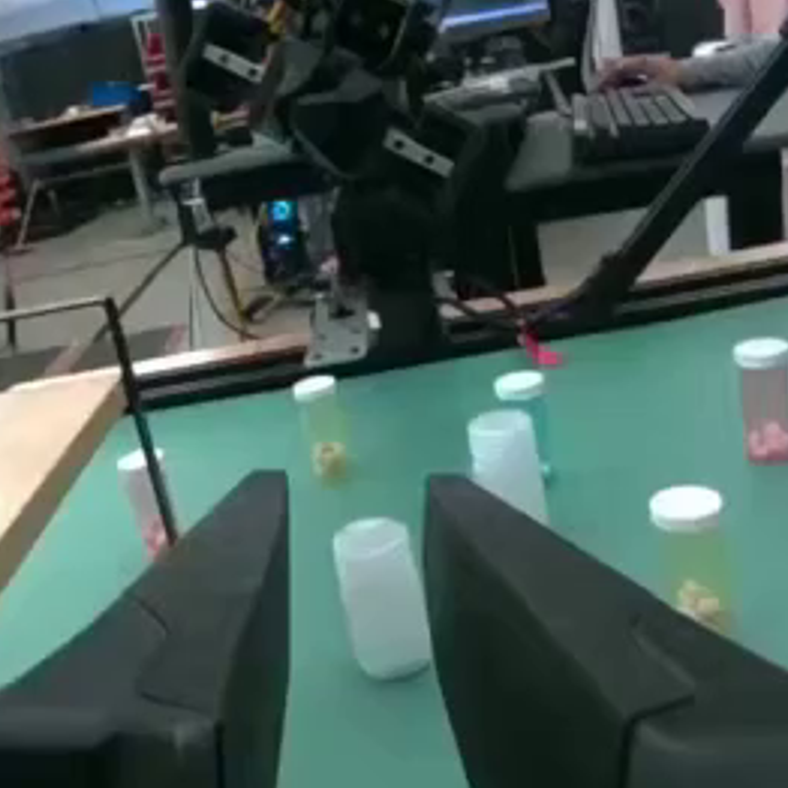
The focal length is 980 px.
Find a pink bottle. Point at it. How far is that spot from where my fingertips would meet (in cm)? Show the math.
Where the fingertips would meet: pixel (360, 512), depth: about 11.0 cm
Pink bottle: pixel (759, 377), depth: about 50.1 cm
Ahead = object depth - fingertip depth = 50.1 - 11.0 = 39.1 cm
Right of the fingertips: about 24.3 cm
Down from the fingertips: about -0.1 cm
Total distance = sqrt(ahead^2 + right^2 + down^2) = sqrt(39.1^2 + 24.3^2 + (-0.1)^2) = 46.0 cm
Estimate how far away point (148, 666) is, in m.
0.063
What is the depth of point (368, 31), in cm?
55.7
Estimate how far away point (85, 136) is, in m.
4.822
